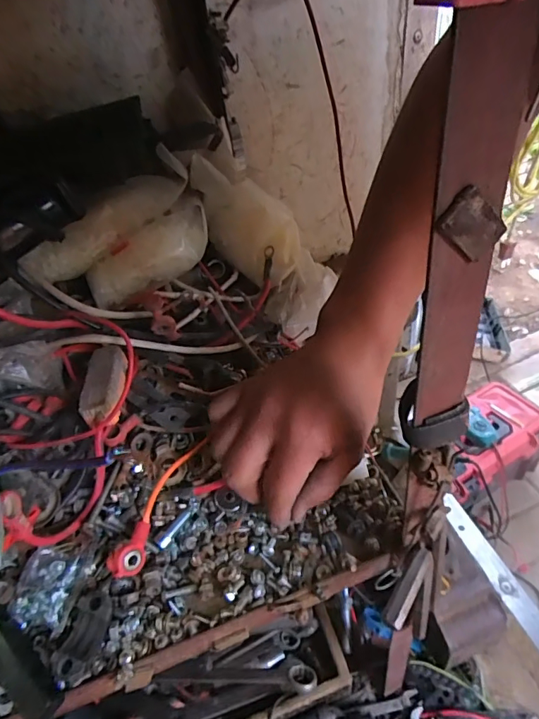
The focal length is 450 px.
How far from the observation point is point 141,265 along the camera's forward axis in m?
0.346

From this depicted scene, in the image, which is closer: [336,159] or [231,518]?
[231,518]

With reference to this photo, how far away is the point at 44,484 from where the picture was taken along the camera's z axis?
0.974 ft

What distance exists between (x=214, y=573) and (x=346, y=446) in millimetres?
119

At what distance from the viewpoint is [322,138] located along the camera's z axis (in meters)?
0.493

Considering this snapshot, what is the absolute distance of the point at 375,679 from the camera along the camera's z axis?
1.822 ft

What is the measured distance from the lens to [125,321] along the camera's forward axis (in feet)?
1.143

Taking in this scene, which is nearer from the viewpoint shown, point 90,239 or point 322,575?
point 322,575

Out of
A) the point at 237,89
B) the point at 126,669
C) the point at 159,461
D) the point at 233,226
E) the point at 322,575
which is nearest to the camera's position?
the point at 126,669

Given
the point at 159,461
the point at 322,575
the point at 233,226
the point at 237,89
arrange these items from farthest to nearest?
1. the point at 237,89
2. the point at 233,226
3. the point at 159,461
4. the point at 322,575

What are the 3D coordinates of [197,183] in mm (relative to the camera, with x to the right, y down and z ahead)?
(-57, -141, 362)

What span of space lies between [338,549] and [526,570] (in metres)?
0.847

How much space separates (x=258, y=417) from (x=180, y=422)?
8.8 cm

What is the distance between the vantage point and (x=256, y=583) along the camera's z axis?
27.8cm

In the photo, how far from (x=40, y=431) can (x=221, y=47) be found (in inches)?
13.37

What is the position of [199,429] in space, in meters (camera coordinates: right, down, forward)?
(-0.052, 0.052, 0.336)

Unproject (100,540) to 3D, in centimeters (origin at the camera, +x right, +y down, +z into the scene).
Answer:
(-11.0, 11.8, 29.5)

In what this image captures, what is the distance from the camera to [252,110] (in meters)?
0.454

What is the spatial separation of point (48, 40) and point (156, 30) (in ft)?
0.291

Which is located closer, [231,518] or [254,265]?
[231,518]

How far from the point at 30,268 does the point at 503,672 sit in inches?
27.93

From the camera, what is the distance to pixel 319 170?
51.6 centimetres

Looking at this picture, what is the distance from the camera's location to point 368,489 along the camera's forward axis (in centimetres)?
32.0
